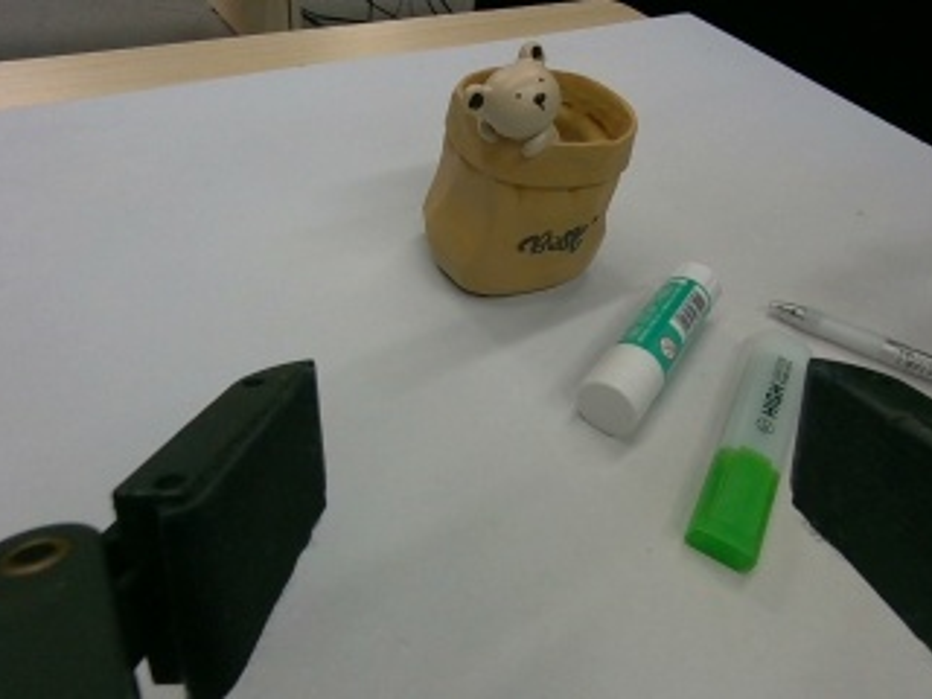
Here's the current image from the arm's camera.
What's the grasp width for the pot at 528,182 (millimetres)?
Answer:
Somewhere near 75 mm.
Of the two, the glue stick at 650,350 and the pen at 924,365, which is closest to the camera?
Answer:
The glue stick, I think.
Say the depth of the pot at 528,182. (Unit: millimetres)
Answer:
Approximately 245 mm.
